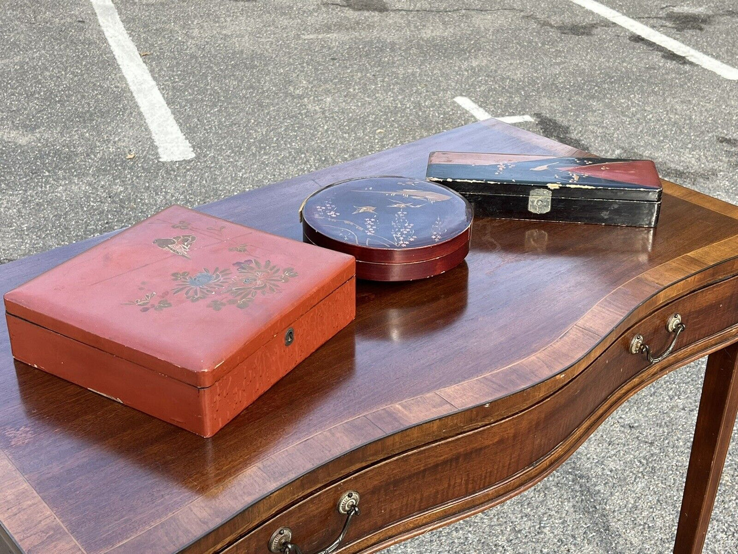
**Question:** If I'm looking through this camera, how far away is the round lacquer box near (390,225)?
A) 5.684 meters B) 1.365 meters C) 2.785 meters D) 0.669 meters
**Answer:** B) 1.365 meters

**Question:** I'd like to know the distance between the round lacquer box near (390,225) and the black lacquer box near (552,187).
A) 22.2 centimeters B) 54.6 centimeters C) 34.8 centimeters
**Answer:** A) 22.2 centimeters

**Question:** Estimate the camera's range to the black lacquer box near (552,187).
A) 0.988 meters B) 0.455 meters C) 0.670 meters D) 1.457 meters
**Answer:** D) 1.457 meters

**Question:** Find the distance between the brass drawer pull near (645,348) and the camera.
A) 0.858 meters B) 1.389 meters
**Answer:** B) 1.389 meters

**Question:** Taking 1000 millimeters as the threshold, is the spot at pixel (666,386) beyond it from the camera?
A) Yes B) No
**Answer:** A) Yes

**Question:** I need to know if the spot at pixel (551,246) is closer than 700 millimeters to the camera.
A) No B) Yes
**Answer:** A) No

